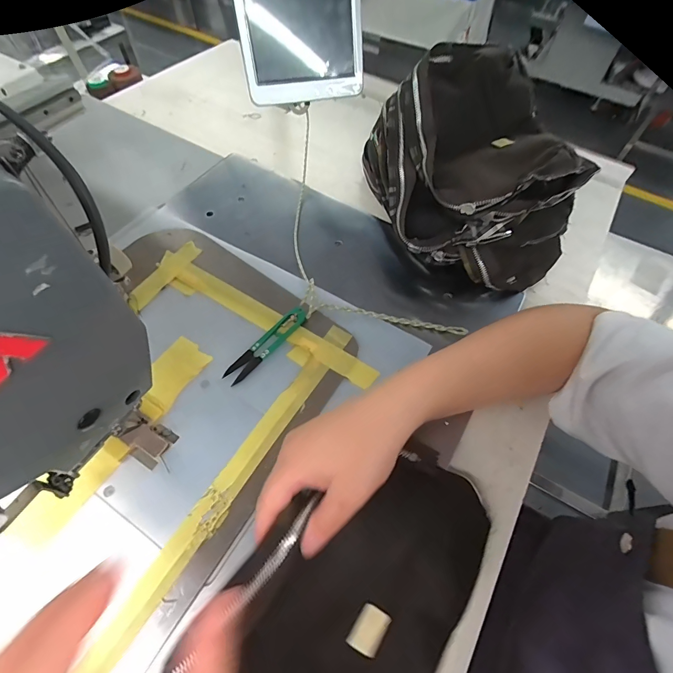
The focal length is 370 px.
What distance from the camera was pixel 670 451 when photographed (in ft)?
0.748

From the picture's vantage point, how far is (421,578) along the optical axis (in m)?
0.278

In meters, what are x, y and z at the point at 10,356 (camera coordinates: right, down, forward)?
(-0.130, 0.008, 0.148)

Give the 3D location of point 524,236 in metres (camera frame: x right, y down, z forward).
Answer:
(0.202, -0.107, 0.396)

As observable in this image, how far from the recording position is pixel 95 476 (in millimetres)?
314

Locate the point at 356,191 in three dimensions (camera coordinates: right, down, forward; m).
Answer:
(0.030, -0.218, 0.556)

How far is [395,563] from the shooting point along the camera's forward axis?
0.911 feet

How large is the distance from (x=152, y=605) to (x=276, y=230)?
389mm

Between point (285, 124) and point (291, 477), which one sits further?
point (285, 124)

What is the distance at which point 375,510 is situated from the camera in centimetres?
28.8

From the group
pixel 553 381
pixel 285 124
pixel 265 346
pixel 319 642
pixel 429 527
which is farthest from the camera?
pixel 285 124

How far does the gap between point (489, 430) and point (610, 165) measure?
1.701 ft

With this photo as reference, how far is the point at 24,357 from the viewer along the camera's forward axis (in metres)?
0.152

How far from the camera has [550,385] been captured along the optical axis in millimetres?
329

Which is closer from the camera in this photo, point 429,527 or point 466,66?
point 429,527

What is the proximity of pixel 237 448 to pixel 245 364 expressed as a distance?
82 millimetres

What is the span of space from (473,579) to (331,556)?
0.115m

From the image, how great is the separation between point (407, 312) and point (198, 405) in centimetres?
28.6

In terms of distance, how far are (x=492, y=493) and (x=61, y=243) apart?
0.358 m

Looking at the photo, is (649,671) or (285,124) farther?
(285,124)

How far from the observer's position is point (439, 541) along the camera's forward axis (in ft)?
0.954

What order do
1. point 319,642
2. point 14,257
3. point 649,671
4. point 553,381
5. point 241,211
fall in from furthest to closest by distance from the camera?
point 241,211 → point 553,381 → point 319,642 → point 649,671 → point 14,257

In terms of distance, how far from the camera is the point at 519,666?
0.229 metres
